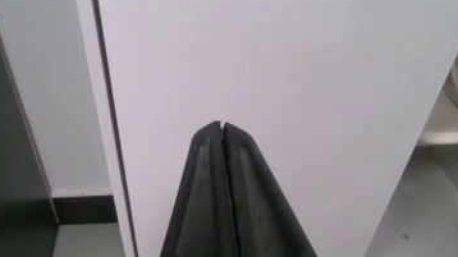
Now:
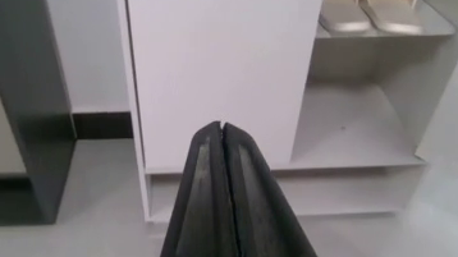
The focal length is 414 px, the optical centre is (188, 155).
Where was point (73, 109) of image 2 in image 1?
[53, 192]
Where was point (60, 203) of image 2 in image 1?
out of view
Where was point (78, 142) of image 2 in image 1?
[61, 228]
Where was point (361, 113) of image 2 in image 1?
[425, 210]
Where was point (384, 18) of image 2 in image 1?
out of view
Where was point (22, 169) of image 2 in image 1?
out of view
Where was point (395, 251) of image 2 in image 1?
out of view
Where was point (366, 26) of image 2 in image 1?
out of view
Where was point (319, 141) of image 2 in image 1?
out of view
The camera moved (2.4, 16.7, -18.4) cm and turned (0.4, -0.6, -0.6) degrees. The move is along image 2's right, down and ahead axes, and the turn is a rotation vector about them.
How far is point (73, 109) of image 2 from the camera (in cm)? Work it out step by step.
In image 1: (53, 192)
Lens distortion: small
With the camera's turn undone = (53, 192) rotated by (-0.4, 0.6, 0.6) degrees = (57, 193)
Parallax in y = 193 - 109 = 84 px
Pixels from centre = 193 - 155 = 38 px
Depth = (focal length · move down - pixels from centre · move ahead) / parallax = (414 · 16.7 - 38 · (-18.4)) / 84 = (6913.8 - (-699.2)) / 84 = 7613 / 84 = 90.6 cm
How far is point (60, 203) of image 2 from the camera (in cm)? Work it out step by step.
In image 1: out of view, so can't triangulate
Depth ≈ 80.5 cm
